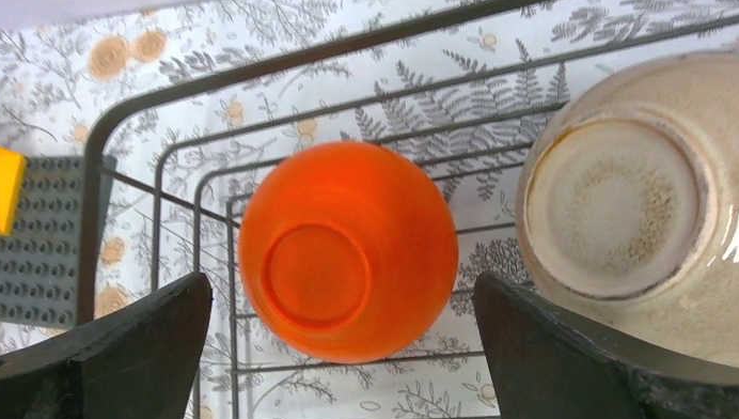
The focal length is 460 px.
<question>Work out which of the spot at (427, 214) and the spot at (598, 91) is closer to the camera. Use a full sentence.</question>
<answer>Of the spot at (427, 214) and the spot at (598, 91), the shallower in depth is the spot at (598, 91).</answer>
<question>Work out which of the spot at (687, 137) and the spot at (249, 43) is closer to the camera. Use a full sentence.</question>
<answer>Of the spot at (687, 137) and the spot at (249, 43), the shallower in depth is the spot at (687, 137).</answer>
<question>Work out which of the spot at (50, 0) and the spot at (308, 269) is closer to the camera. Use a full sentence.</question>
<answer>Of the spot at (50, 0) and the spot at (308, 269), the shallower in depth is the spot at (308, 269).</answer>
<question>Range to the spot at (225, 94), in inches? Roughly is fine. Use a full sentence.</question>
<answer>The estimated depth of the spot at (225, 94) from the camera is 13in.</answer>
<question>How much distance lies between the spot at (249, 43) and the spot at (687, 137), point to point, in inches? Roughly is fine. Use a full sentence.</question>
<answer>Going straight from the spot at (249, 43) to the spot at (687, 137) covers 11in.</answer>
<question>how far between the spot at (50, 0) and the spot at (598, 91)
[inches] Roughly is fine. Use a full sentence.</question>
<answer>The spot at (598, 91) lies at a distance from the spot at (50, 0) of about 16in.</answer>
